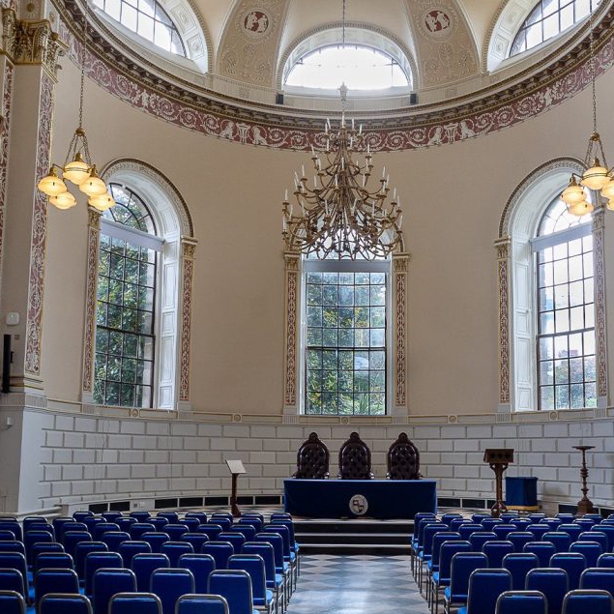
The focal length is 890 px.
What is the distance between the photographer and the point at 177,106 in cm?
2127

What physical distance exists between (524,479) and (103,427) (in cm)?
884

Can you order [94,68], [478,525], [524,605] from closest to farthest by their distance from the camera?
[524,605], [478,525], [94,68]

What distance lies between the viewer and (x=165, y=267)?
2150 cm

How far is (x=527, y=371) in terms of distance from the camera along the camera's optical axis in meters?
20.6

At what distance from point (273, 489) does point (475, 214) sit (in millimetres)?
8154

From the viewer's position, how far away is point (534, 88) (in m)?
20.1

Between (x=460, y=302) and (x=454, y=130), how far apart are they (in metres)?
4.35

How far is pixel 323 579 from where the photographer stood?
12990 mm

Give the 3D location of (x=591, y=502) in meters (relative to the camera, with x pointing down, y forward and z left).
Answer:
(3.79, 17.23, -5.53)

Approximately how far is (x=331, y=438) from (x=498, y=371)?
4.35 meters

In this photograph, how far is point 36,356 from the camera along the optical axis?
53.0 feet

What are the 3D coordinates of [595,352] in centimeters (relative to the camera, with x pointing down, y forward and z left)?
(97, 1868, -613)

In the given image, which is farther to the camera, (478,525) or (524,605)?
(478,525)

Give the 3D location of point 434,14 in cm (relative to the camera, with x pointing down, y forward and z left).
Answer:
(-752, 2240, -328)

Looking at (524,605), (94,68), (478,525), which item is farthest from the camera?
(94,68)

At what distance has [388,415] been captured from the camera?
71.2 ft

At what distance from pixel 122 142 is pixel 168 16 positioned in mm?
4532

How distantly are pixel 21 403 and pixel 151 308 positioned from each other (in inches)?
240

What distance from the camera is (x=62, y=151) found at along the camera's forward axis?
57.8ft

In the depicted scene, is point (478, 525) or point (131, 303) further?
point (131, 303)

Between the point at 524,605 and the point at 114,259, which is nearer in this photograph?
the point at 524,605

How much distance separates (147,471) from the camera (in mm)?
19799
